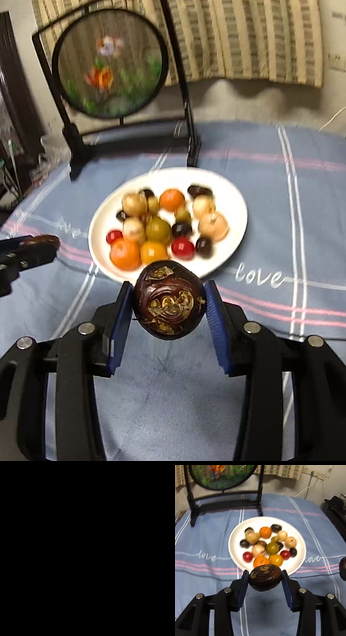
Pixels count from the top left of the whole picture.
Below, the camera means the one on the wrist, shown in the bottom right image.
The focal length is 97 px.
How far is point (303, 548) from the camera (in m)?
0.313
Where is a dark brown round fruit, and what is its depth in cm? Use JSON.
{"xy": [264, 577], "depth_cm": 10.3}
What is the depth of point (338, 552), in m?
0.344
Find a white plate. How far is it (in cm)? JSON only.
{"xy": [296, 535], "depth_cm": 35.3}
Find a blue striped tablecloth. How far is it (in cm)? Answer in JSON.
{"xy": [193, 545], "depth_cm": 29.5}
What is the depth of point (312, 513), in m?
0.499
